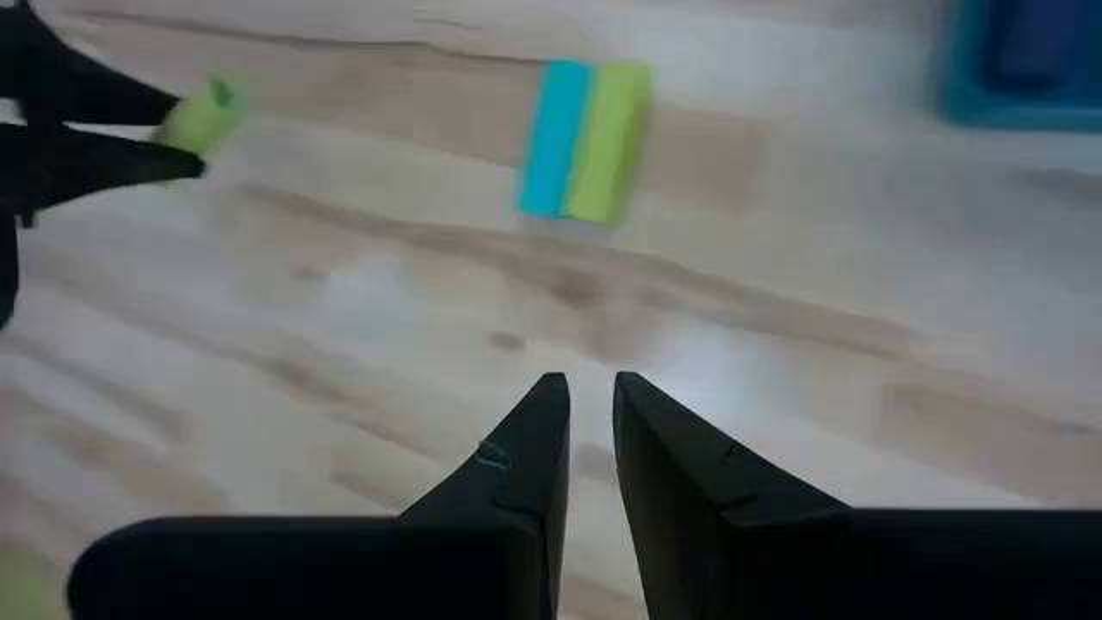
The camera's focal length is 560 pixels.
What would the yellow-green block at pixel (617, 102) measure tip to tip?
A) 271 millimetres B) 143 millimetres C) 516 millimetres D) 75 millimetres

D

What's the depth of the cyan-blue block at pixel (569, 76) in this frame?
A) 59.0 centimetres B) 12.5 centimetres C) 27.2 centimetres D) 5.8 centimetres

C

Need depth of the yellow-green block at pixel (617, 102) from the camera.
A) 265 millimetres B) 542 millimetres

A

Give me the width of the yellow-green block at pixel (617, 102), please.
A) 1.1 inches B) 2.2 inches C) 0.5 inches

A

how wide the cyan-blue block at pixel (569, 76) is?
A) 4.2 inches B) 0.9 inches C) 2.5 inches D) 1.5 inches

B

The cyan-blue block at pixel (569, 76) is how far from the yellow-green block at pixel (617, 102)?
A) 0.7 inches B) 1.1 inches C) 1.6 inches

B

